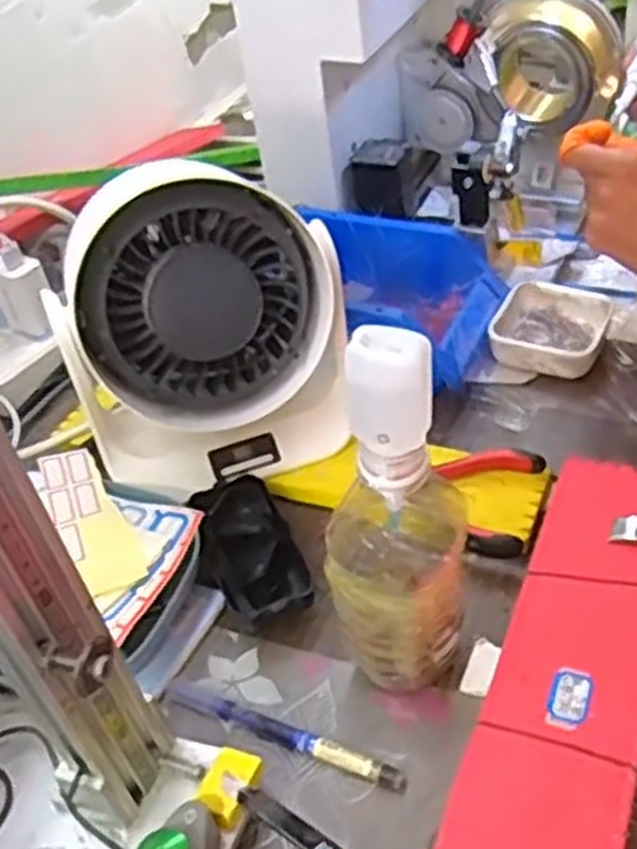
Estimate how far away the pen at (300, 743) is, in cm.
48.9
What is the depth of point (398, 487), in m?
0.413
